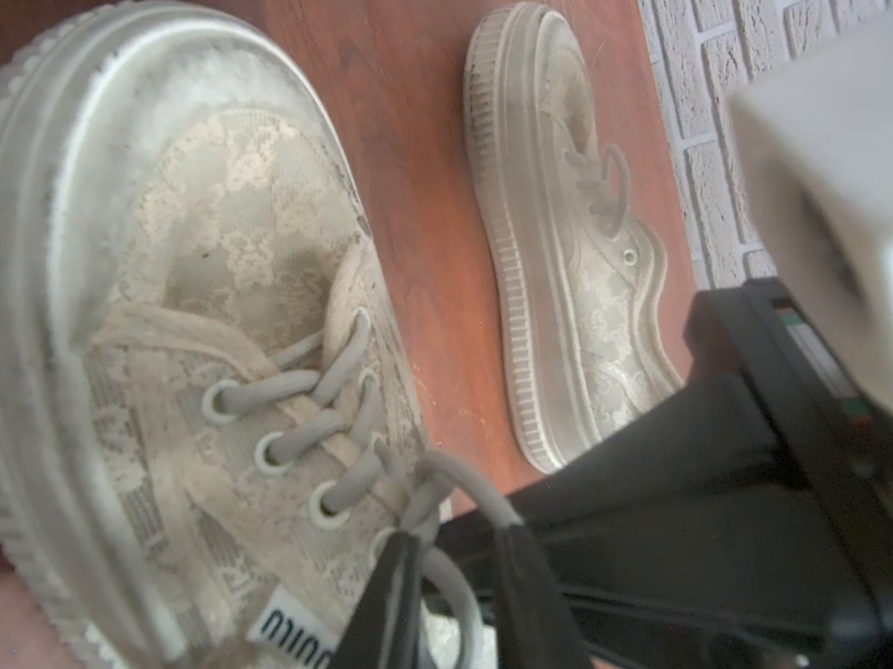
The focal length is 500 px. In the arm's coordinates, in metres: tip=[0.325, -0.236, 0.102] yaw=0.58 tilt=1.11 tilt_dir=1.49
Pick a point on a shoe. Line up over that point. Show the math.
Shoe: pixel (580, 260)
Spot straight below the gripper: (356, 527)
Gap right in the image ≈ 0.141 m
Gap up in the image ≈ 0.097 m
Image right, in the arm's axes = (cos(yaw), sin(yaw)) = (cos(0.58), sin(0.58)) = (0.836, 0.548)
Image up, in the arm's axes = (-sin(yaw), cos(yaw)) = (-0.548, 0.836)
Move = gap right × image right + gap up × image up = 0.141 × (0.836, 0.548) + 0.097 × (-0.548, 0.836) = (0.065, 0.158) m
Target = tip + move = (0.325, -0.236) + (0.065, 0.158) = (0.390, -0.078) m
Length of the move = √(0.065² + 0.158²) = 0.171 m
Already lined up (within 0.02 m)? 0.171 ≥ 0.02, so no
